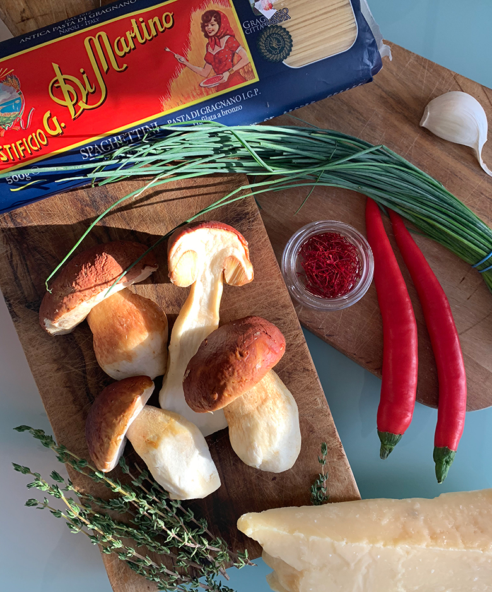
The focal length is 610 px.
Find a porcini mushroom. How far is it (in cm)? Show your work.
Pixel: (200, 305)
Opposite edges: (181, 414), (214, 221)
Apparent size = √((214 − 181)² + (414 − 221)²) = 196 px
True size ≈ 8.8 cm
Depth = focal length × true size ÷ apparent size = 610 × 8.8 ÷ 196 = 27.4 cm
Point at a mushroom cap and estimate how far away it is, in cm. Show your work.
Pixel: (92, 282)
Opposite edges: (39, 321), (144, 245)
Apparent size = √((144 − 39)² + (321 − 245)²) = 130 px
True size ≈ 5.6 cm
Depth = focal length × true size ÷ apparent size = 610 × 5.6 ÷ 130 = 26.3 cm
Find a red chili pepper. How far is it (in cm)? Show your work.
Pixel: (440, 348)
Opposite edges: (395, 212), (444, 479)
Apparent size = √((444 − 395)² + (479 − 212)²) = 271 px
True size ≈ 13.2 cm
Depth = focal length × true size ÷ apparent size = 610 × 13.2 ÷ 271 = 29.7 cm
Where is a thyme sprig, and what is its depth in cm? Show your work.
Pixel: (320, 480)
Opposite edges: (318, 505), (325, 442)
Apparent size = √((325 − 318)² + (505 − 442)²) = 63 px
True size ≈ 3.0 cm
Depth = focal length × true size ÷ apparent size = 610 × 3.0 ÷ 63 = 29.0 cm
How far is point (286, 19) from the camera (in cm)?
27.3
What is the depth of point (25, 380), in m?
0.330
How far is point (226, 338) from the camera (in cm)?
25.9
